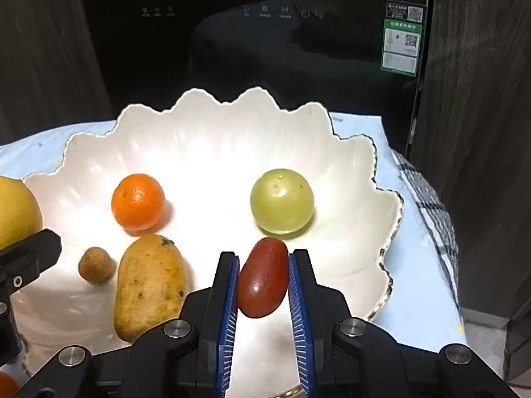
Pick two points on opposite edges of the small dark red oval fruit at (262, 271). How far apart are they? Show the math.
True size: about 2.7 cm
Edges: (262, 238), (262, 317)
Apparent size = 317 - 238 = 79 px
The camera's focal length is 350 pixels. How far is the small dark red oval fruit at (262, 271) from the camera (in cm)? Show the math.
Depth = focal length * true size / apparent size = 350 * 2.7 / 79 = 12.0 cm
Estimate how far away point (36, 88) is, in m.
0.56
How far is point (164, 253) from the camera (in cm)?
21.5
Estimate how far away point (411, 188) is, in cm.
29.7
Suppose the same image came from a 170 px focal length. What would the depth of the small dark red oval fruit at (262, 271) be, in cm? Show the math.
Depth = focal length * true size / apparent size = 170 * 2.7 / 79 = 5.8 cm
